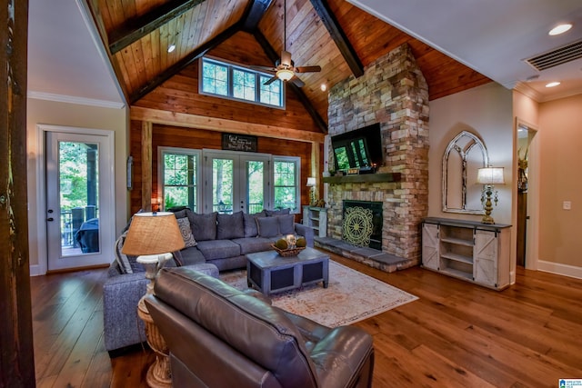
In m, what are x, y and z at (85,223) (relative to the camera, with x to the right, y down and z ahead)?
(-3.46, 0.50, 4.27)

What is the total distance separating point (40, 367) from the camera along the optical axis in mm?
1910

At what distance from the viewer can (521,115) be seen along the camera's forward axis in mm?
3797

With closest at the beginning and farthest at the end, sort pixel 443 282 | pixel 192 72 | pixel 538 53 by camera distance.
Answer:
pixel 538 53 → pixel 443 282 → pixel 192 72

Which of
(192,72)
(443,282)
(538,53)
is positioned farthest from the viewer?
(192,72)

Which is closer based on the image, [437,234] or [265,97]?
[437,234]

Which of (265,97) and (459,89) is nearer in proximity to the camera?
(459,89)

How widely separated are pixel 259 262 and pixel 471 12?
3244mm

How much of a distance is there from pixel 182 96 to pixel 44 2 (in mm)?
3717

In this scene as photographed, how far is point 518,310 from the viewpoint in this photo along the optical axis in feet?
9.45

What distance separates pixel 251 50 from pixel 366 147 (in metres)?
4.00

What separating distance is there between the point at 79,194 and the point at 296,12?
5235 millimetres

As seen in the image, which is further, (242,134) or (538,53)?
(242,134)

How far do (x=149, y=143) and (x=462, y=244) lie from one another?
19.9ft

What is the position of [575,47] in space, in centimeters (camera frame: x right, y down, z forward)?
(293, -151, 262)

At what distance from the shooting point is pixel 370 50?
190 inches

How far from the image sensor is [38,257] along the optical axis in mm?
3932

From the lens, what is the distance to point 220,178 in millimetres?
6312

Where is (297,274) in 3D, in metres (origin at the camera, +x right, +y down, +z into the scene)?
(0.09, 1.03, 3.23)

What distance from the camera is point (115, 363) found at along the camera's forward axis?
78.4 inches

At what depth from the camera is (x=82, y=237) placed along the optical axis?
4.25m

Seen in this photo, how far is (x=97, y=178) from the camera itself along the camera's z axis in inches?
170

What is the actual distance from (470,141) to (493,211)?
1143 mm
